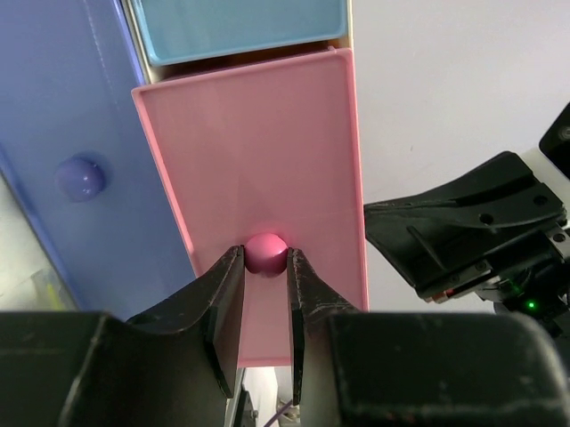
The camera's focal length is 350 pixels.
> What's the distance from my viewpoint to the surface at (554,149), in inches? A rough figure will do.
9
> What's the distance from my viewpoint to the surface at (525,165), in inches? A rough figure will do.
8
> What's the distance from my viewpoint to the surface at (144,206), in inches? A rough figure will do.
6
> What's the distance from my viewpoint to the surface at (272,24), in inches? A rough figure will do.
5
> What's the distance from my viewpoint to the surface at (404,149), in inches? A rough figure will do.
21
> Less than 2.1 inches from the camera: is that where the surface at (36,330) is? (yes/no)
yes
